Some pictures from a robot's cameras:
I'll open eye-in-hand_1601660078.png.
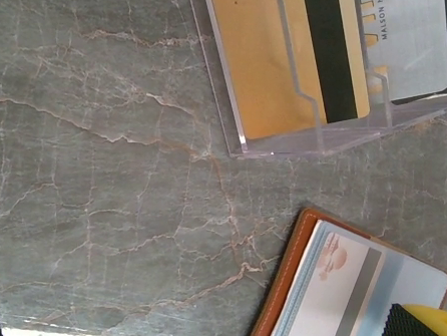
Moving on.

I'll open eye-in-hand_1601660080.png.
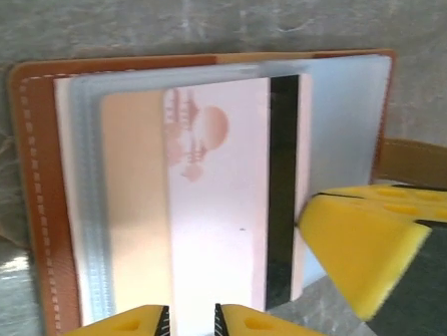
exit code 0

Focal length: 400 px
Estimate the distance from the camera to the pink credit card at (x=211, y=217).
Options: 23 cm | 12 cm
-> 12 cm
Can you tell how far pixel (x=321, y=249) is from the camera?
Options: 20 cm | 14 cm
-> 14 cm
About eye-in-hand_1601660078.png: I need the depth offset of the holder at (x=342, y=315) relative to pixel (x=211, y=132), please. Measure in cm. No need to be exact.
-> 5 cm.
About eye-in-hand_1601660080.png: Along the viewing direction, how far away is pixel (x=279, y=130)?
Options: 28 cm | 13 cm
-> 13 cm
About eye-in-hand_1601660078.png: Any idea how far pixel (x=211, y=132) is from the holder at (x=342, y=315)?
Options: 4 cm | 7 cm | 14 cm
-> 14 cm
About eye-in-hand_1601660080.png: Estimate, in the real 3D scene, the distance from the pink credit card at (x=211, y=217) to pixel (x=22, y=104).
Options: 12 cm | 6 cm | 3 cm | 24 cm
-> 6 cm
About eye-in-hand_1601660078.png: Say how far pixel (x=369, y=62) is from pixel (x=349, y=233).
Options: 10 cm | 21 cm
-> 10 cm
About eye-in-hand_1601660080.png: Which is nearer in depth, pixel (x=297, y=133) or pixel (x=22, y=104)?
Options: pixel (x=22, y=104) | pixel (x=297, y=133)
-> pixel (x=22, y=104)
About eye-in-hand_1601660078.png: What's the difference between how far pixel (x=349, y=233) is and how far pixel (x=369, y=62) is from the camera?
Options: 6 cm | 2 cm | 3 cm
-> 6 cm
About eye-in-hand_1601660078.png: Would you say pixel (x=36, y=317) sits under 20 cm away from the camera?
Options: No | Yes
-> Yes
